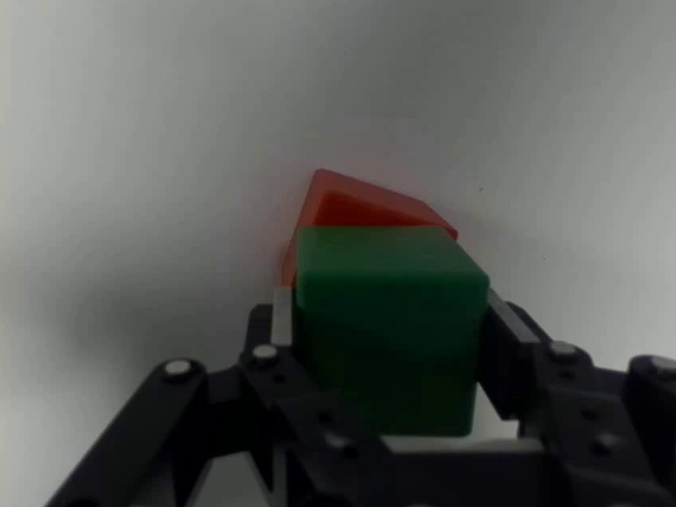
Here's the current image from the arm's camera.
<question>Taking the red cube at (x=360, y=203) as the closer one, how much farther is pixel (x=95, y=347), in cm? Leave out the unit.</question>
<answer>5.2</answer>
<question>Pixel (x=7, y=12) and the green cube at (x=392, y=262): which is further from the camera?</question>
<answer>pixel (x=7, y=12)</answer>
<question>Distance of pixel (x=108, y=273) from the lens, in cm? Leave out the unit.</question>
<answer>23.8</answer>
